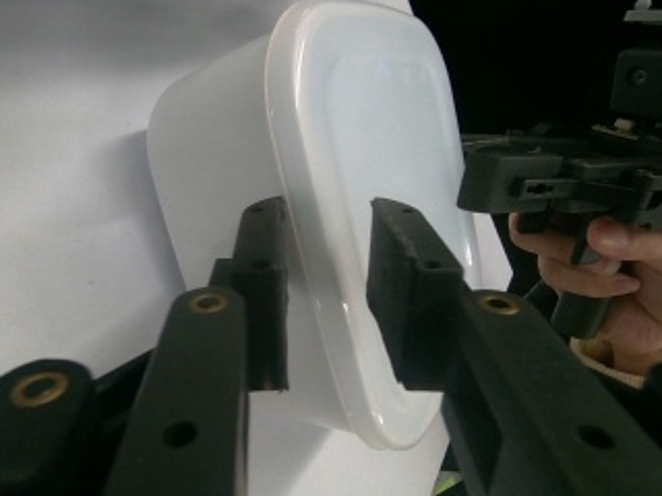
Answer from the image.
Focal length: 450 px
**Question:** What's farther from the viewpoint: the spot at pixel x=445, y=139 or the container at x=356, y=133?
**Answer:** spot at pixel x=445, y=139

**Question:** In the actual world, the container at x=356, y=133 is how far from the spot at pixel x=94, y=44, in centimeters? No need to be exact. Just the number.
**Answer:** 10

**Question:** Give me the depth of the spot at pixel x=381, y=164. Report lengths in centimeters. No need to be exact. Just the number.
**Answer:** 14

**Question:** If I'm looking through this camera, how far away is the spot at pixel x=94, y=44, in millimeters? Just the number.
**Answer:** 142

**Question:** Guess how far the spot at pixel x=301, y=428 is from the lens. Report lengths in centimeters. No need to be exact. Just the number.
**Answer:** 18

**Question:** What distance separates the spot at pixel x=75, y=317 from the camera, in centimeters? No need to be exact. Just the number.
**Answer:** 12

